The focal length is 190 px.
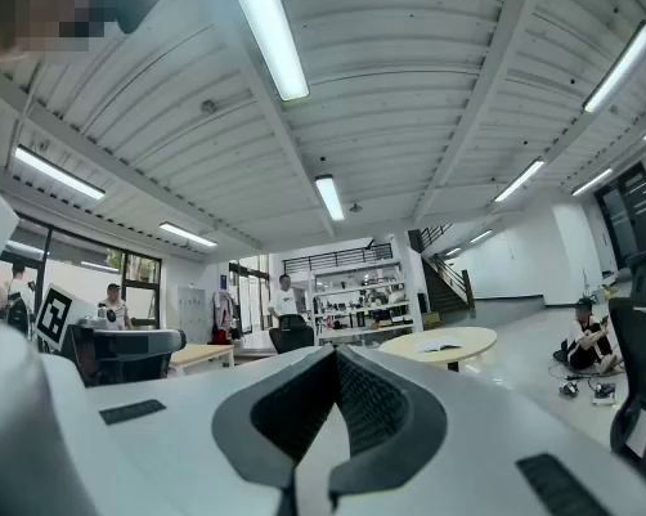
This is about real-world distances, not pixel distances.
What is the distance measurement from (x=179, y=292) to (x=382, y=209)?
4.793 meters

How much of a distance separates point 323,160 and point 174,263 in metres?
4.316

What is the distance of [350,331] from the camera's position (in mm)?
3721

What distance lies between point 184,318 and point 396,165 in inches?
202.44

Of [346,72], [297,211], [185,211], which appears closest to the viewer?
[346,72]

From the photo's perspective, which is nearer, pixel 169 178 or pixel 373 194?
pixel 169 178

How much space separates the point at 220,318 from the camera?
5.227 m

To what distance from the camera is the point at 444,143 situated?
1.964 metres

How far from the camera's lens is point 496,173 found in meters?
2.519

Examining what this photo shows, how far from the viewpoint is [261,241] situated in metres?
4.824

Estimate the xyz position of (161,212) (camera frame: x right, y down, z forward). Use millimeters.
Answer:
(-2823, -758, 2823)

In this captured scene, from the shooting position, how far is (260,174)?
2.384m

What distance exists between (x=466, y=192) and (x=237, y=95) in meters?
4.099

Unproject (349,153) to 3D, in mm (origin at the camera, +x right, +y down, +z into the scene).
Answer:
(310, -1278, 2178)

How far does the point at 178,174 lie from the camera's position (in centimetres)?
206.9

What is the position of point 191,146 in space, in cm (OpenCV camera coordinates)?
(-143.4, -118.2, 170.0)

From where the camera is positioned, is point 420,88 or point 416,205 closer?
point 420,88

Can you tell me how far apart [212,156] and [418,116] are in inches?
90.89

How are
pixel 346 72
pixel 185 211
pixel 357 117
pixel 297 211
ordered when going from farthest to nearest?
pixel 297 211, pixel 185 211, pixel 357 117, pixel 346 72

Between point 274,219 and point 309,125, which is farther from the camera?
point 274,219

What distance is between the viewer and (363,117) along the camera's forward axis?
1654 millimetres

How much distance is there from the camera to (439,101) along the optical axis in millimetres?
1396

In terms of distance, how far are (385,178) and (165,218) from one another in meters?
3.889
